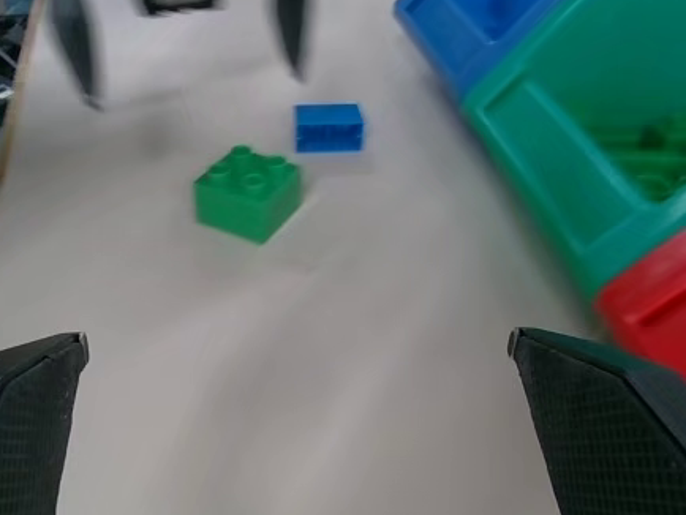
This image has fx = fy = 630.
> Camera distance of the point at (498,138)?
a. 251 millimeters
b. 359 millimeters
a. 251 millimeters
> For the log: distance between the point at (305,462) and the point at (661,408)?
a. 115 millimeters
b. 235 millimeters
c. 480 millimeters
a. 115 millimeters
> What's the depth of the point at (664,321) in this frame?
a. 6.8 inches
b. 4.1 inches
a. 6.8 inches
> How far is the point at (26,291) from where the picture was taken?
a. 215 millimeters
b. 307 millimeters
a. 215 millimeters
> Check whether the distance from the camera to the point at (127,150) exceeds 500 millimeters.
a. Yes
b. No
b. No
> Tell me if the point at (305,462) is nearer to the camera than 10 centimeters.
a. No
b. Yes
a. No
